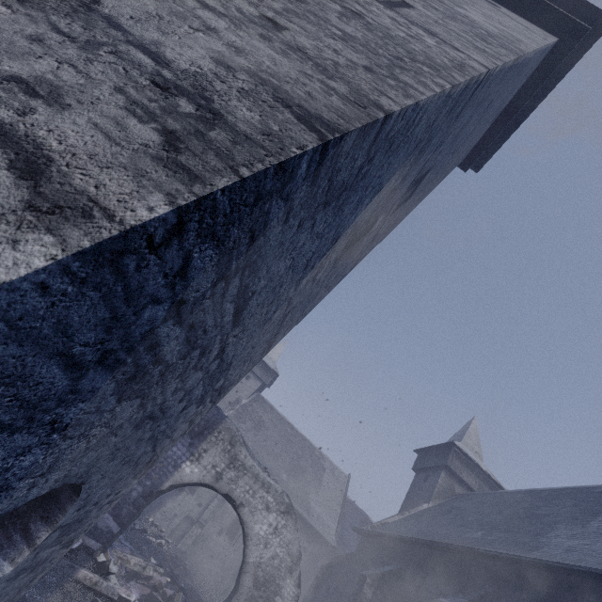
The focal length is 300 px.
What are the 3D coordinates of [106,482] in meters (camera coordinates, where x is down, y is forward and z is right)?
(1.34, 2.23, -1.44)

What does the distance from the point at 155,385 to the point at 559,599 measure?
463 inches

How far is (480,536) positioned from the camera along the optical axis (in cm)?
1141

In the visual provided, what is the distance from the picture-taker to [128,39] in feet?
4.18

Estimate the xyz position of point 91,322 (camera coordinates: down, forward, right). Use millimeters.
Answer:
(63, 896, -623)

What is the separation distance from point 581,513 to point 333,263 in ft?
47.3

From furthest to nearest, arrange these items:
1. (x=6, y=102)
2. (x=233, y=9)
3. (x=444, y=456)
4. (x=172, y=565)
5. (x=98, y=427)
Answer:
(x=444, y=456)
(x=172, y=565)
(x=233, y=9)
(x=98, y=427)
(x=6, y=102)

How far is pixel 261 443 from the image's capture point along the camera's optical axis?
87.6 feet

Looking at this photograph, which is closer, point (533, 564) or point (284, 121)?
point (284, 121)

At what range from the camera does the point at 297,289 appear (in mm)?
2943

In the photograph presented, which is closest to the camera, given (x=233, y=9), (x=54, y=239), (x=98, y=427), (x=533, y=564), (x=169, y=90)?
(x=54, y=239)

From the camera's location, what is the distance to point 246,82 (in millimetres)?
1380

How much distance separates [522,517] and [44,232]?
56.5ft

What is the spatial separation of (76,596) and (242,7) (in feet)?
27.8

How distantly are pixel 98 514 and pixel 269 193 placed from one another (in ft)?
10.8

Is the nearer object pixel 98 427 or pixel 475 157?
pixel 98 427

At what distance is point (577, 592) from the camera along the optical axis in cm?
739

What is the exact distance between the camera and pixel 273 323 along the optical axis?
3133mm

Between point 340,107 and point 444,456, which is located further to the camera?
point 444,456

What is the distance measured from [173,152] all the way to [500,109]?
9915 millimetres

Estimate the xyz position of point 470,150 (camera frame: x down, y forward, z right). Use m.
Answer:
(-4.67, 9.31, 5.25)

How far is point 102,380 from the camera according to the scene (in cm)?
117

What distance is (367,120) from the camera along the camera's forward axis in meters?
1.53
